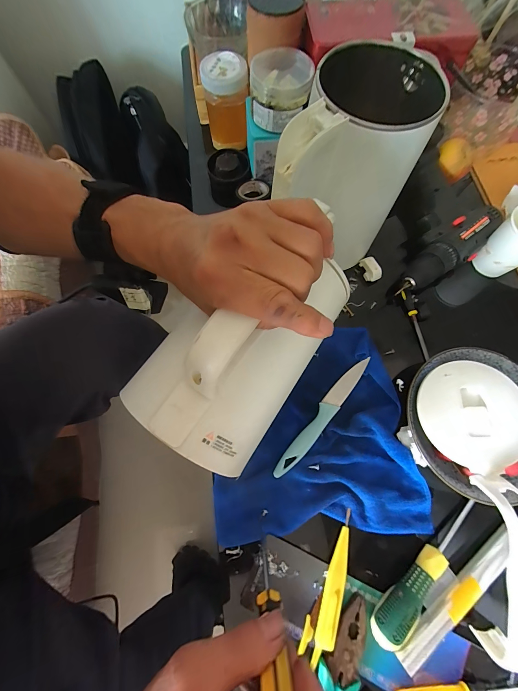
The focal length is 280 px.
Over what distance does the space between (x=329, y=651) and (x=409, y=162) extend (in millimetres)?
518

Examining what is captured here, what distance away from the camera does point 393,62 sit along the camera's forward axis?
0.275 metres

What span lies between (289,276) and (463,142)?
0.480 m

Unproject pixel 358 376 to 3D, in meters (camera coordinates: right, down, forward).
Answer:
(0.133, 0.042, 0.377)

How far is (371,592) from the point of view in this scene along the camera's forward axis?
31.2 centimetres

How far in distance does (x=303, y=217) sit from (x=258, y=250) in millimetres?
39

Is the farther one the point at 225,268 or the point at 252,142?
the point at 252,142

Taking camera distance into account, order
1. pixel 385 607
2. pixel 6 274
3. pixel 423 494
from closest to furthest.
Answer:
pixel 385 607 < pixel 423 494 < pixel 6 274

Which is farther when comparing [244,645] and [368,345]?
[368,345]

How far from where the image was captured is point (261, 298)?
0.559 ft

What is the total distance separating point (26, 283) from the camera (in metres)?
0.528

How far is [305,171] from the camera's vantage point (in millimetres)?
275

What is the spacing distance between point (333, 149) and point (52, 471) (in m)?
0.637

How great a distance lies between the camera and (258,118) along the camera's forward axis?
1.255 feet

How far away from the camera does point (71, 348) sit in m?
0.343

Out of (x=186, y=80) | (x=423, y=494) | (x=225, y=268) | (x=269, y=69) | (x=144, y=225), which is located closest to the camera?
(x=225, y=268)

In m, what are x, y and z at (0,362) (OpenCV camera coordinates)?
(-0.303, 0.020, 0.331)

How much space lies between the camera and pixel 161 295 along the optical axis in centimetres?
27.5

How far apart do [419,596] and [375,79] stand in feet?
1.733

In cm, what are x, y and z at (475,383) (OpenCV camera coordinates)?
(24.6, 4.3, 32.0)

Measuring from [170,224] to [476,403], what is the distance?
0.364 meters

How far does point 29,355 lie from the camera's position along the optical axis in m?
0.334

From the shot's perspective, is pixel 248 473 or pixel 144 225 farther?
pixel 248 473
